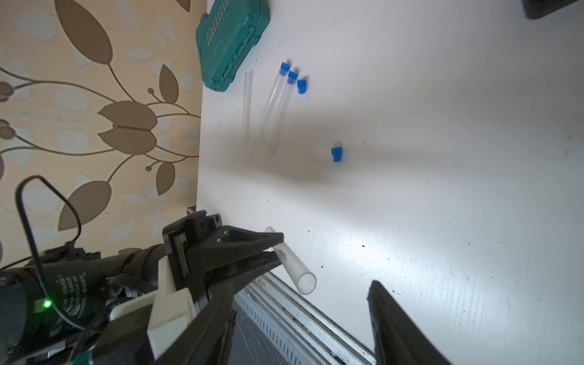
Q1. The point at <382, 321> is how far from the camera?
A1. 79 mm.

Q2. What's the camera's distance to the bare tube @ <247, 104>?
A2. 487 mm.

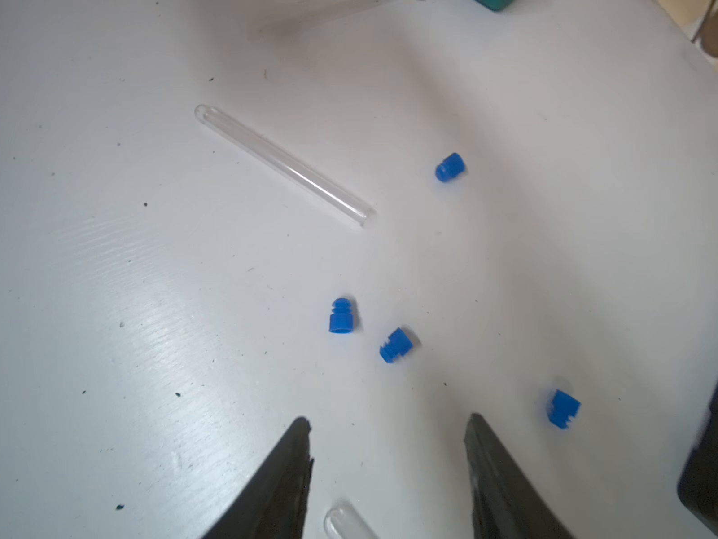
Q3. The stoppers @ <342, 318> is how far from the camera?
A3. 207 mm.

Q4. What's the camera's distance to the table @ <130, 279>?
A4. 213 mm.

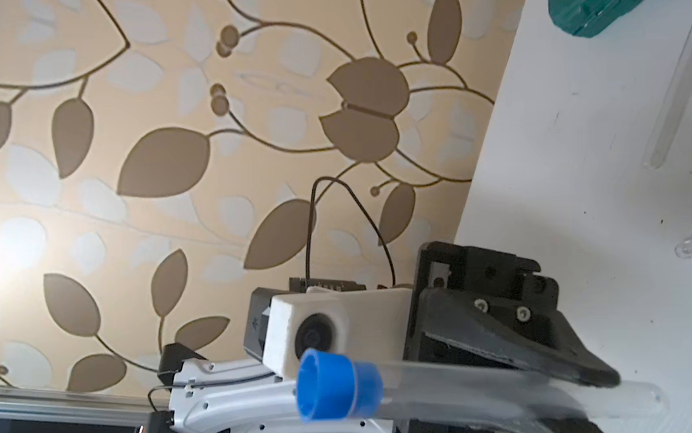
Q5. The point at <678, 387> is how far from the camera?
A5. 346 mm.

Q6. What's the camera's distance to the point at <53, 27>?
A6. 595 mm.

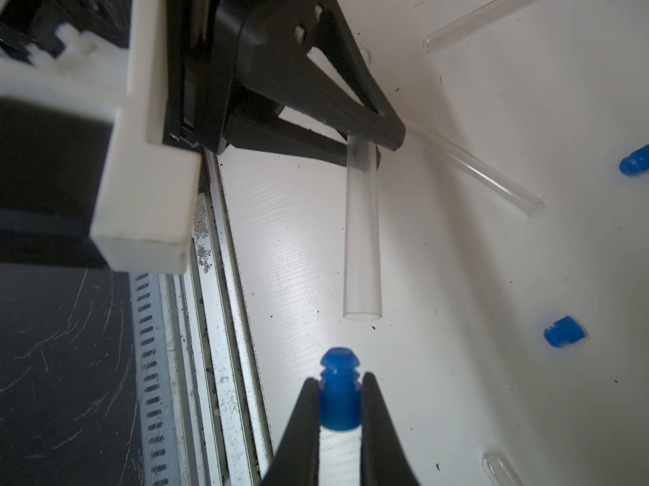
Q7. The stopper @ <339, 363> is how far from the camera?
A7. 89 mm.

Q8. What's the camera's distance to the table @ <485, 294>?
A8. 220 mm.

